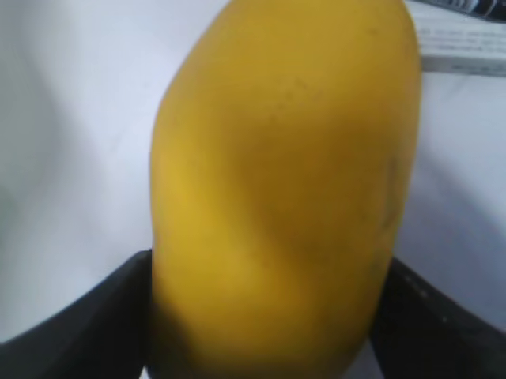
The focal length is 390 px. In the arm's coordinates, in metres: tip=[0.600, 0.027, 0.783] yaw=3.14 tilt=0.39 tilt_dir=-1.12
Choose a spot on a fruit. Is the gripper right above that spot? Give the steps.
Fruit: pixel (269, 317)
Going straight down, the gripper lands at: (261, 290)
Offset right in the image ≈ 0.008 m
Offset up in the image ≈ 0.009 m, after correcting for the viewing angle (in raw pixels, the point is below the landing spot)
Image right, in the arm's axes = (cos(yaw), sin(yaw)) = (cos(3.14), sin(3.14)) = (-1.000, 0.002)
Image up, in the arm's axes = (-sin(yaw), cos(yaw)) = (-0.002, -1.000)
Move = offset right × image right + offset up × image up = 0.008 × (-1.000, 0.002) + 0.009 × (-0.002, -1.000) = (-0.008, -0.009) m
Target = tip + move = (0.600, 0.027) + (-0.008, -0.009) = (0.592, 0.018) m
Distance to move = √((-0.008)² + (-0.009)²) = 0.012 m
Lined up (within 0.02 m)? 0.012 < 0.02, so yes
